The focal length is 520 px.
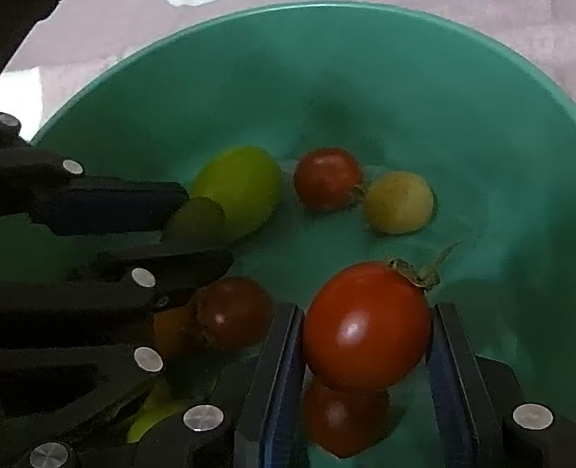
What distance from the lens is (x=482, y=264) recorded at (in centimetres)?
19.6

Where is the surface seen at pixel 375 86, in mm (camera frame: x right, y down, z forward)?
(35, -61, 207)

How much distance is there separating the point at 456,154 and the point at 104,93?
5.72 inches

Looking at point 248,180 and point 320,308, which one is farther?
point 248,180

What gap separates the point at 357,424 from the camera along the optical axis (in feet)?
0.518

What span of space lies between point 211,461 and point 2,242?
5.25 inches

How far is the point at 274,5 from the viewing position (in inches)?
7.79

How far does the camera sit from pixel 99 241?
0.214 m

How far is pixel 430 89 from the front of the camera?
19.3 centimetres

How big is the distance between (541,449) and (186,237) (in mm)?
129

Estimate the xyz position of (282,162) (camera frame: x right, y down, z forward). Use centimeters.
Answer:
(-0.3, -3.3, 24.0)

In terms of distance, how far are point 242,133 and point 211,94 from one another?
0.024 metres

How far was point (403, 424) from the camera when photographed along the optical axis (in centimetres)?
17.2

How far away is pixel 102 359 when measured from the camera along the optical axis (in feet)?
0.344

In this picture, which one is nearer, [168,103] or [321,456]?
[321,456]

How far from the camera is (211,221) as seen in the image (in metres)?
0.176

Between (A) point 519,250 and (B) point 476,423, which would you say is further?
(A) point 519,250
